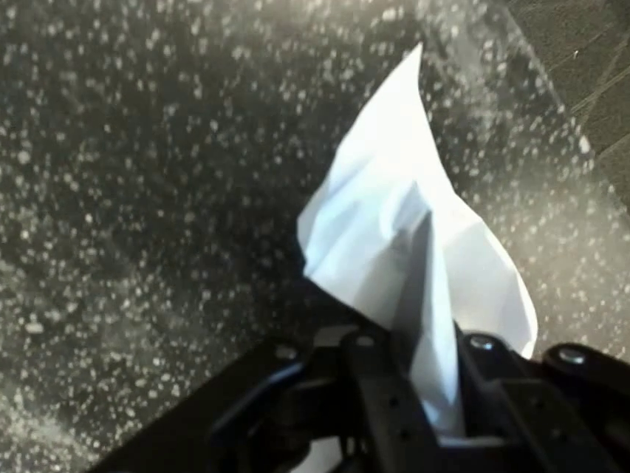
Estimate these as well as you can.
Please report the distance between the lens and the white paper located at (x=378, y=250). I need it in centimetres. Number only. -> 14.4
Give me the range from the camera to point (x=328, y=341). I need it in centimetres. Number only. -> 14.0
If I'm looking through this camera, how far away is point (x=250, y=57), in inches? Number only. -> 5.9
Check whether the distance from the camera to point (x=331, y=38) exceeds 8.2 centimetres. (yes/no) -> yes
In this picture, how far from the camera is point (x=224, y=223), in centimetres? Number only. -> 16.5
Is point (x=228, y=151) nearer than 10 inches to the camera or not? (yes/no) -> yes
